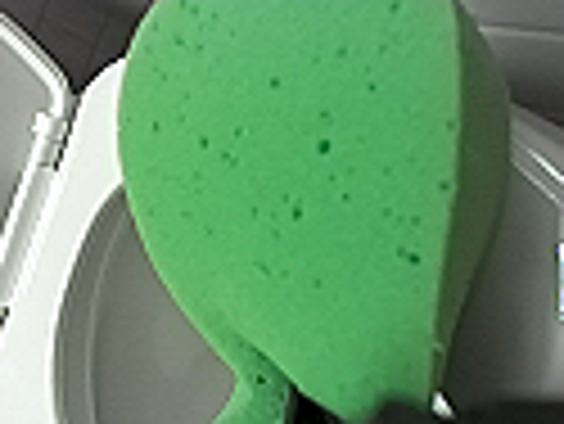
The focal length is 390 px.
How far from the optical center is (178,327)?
1.243 ft

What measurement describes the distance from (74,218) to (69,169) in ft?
0.141

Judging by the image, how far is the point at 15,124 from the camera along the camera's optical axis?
316 mm

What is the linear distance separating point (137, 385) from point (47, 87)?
0.272m

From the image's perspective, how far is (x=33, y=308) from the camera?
0.311 meters

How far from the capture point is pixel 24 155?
1.062ft

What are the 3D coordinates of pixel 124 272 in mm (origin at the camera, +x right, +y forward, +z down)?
(-142, 348, 55)

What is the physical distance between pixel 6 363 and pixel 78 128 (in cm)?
20.2

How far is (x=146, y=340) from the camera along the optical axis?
1.207 ft

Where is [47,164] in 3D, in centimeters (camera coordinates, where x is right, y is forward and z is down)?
(-19.6, 32.2, -4.0)

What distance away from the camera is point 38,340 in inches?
11.89

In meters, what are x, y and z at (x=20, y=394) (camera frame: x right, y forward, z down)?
(-0.205, 0.299, 0.143)

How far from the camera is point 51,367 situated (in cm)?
29.4

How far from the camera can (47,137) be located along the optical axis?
0.320 m

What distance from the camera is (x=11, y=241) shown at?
0.320 metres

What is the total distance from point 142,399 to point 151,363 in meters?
0.031

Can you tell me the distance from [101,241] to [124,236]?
2.1 cm

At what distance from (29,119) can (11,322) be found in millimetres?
171
